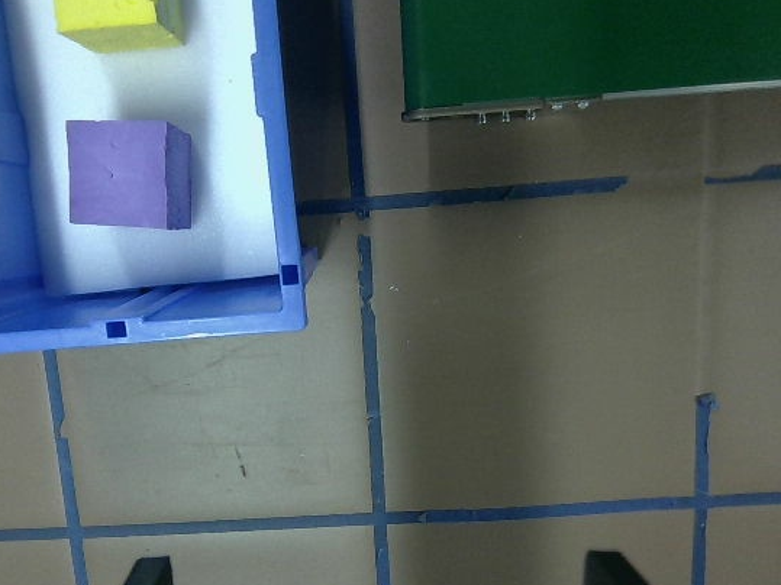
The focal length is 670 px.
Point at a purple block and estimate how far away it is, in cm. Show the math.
Pixel: (129, 165)
Endpoints: (70, 175), (189, 175)
Size in pixels = 189 − 70 = 119 px
Real size ≈ 7.2 cm
Distance = focal length × real size / size in pixels = 670 × 7.2 / 119 = 40.5 cm
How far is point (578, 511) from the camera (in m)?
0.506
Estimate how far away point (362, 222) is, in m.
0.475
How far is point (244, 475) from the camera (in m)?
0.517
